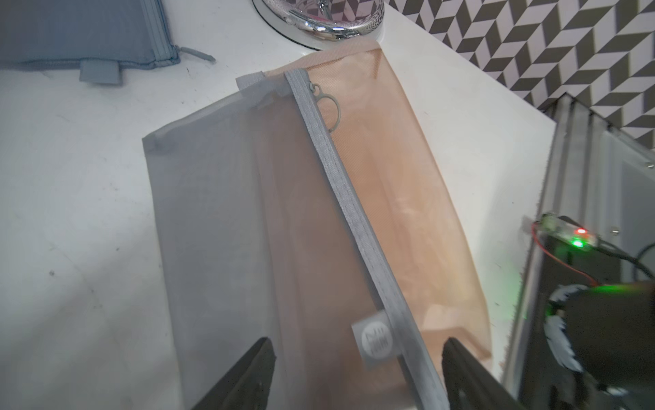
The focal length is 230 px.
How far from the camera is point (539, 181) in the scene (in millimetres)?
248

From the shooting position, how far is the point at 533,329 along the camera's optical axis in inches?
6.65

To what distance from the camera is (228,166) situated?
162 millimetres

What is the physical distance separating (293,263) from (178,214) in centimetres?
8.3

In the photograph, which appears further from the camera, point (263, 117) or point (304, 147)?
point (263, 117)

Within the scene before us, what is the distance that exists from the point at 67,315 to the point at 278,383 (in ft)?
0.38

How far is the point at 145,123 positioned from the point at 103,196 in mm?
56

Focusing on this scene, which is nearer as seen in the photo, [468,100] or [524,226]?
[524,226]

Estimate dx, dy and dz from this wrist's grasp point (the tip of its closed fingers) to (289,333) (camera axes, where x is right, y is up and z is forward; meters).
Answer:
(-0.027, -0.013, 0.033)

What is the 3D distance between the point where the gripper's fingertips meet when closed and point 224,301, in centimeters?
7.7

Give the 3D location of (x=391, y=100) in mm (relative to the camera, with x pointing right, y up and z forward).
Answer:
(54, 104, 229)

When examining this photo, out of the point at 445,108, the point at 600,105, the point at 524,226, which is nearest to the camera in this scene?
the point at 524,226

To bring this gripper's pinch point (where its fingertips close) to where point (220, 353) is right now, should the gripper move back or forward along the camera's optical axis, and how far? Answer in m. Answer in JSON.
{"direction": "forward", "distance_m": 0.029}

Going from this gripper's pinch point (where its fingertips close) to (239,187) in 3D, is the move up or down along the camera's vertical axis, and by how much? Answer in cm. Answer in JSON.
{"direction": "up", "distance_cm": 6.6}

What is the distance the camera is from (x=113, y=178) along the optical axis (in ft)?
0.49

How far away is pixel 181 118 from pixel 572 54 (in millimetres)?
465

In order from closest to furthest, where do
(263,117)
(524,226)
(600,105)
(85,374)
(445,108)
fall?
(85,374) → (263,117) → (524,226) → (445,108) → (600,105)

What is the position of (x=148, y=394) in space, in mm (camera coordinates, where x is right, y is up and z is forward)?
(-97, -87, 116)

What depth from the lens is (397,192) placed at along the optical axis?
0.19m

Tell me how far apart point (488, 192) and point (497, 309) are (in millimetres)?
101

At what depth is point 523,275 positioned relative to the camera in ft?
0.64

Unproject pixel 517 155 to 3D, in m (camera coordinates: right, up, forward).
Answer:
(0.199, 0.059, 0.255)

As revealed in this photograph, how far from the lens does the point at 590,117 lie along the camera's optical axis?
31.7cm

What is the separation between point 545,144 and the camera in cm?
27.5

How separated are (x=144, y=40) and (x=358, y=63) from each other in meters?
0.19

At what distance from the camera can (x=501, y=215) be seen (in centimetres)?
21.6

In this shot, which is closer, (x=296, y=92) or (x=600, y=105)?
(x=296, y=92)
